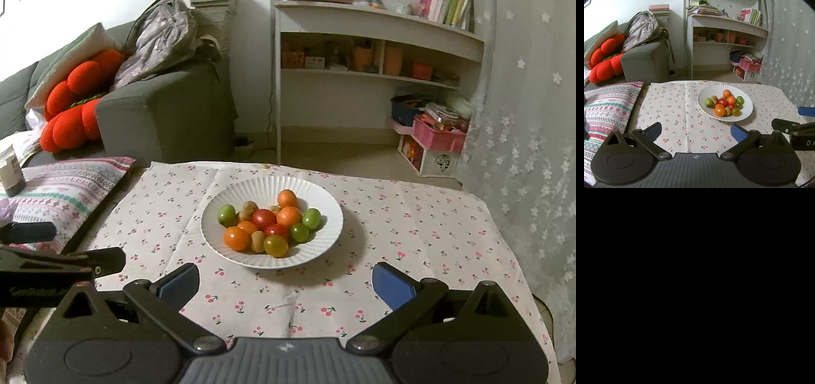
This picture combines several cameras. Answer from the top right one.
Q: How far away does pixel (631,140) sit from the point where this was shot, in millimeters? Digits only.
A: 77
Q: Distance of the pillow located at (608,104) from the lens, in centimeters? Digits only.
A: 30.4
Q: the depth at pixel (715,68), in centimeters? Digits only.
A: 152.1
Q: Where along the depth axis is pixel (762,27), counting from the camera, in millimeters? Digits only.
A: 802
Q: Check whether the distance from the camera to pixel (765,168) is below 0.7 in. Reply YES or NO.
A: NO
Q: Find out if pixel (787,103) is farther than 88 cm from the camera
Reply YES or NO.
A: NO
